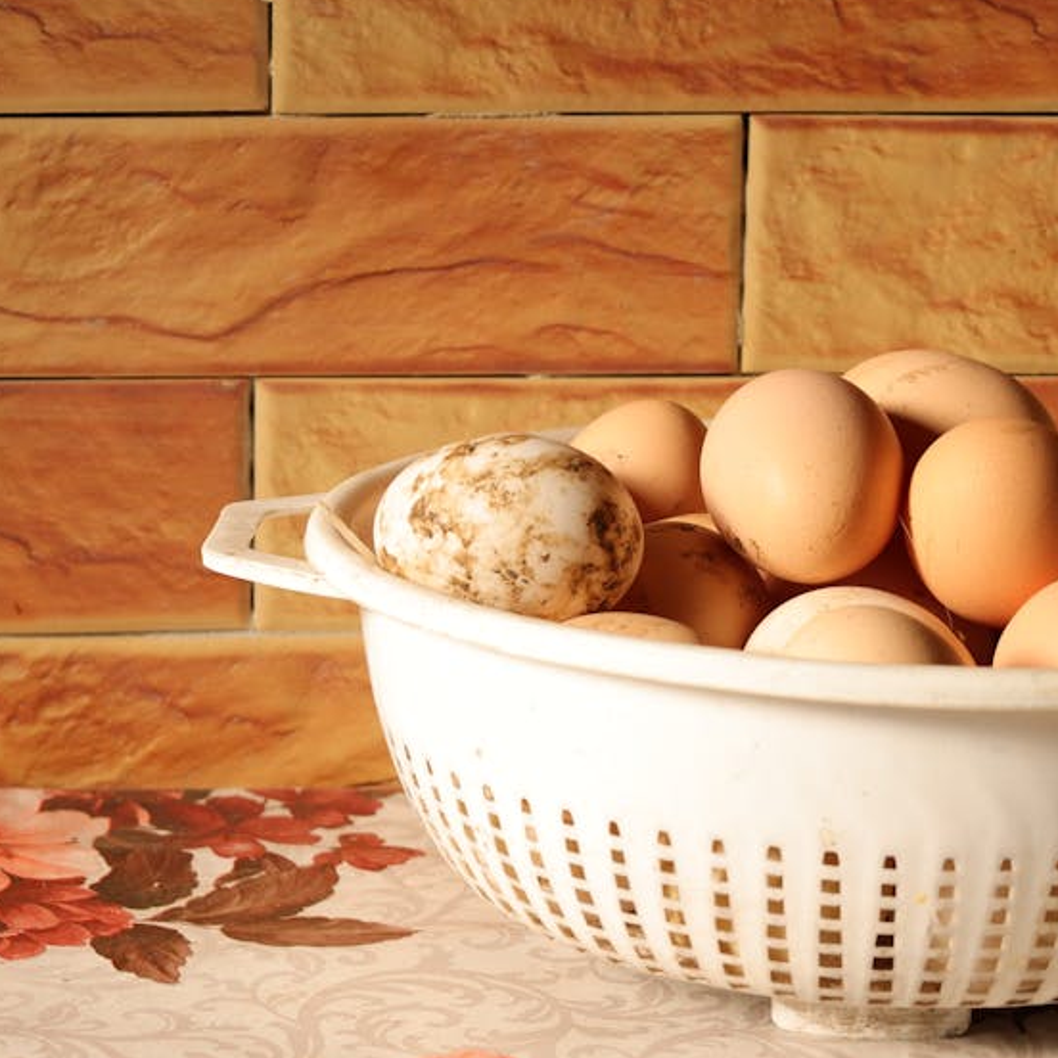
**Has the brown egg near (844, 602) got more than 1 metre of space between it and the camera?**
No.

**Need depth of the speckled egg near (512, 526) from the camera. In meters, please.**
Looks like 0.707 metres.

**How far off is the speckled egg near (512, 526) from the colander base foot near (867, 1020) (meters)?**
approx 0.132 metres

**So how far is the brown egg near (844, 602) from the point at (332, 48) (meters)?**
roughly 0.234 metres

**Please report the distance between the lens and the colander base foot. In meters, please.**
Close to 0.706 metres.

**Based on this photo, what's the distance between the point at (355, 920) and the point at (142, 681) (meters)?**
Roughly 0.127 metres in a straight line.

